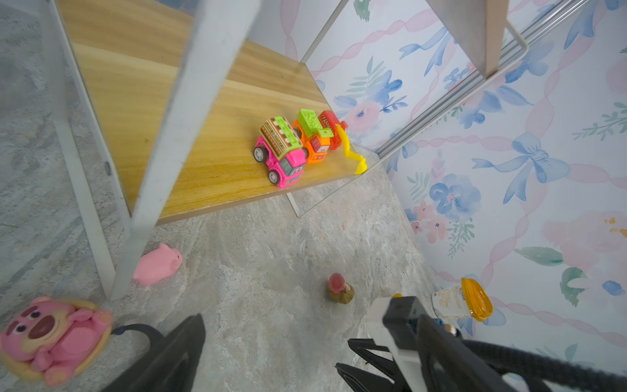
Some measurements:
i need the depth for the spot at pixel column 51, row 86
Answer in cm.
21.8
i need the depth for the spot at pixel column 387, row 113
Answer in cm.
74.1
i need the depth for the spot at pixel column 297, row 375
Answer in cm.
29.2
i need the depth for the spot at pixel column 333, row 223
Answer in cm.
49.1
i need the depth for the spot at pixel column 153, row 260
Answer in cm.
22.8
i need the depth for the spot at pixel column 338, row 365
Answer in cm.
26.8
